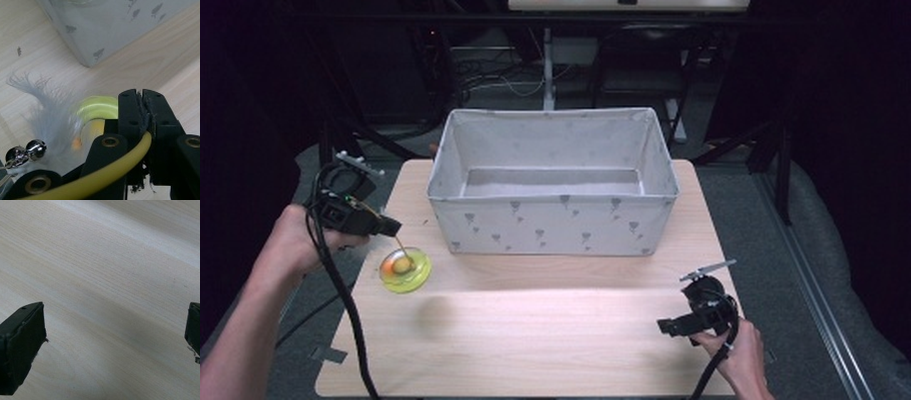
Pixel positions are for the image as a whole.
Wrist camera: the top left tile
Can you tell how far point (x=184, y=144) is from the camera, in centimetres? Roughly 7.0 centimetres.
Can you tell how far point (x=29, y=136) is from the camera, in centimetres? Roughly 34.9 centimetres.
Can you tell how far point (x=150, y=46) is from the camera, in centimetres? Roughly 35.5 centimetres.
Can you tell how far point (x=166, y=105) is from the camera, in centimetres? Roughly 10.2 centimetres.
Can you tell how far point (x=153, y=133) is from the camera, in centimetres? Roughly 8.5 centimetres.
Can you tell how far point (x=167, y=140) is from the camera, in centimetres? Roughly 8.1 centimetres.
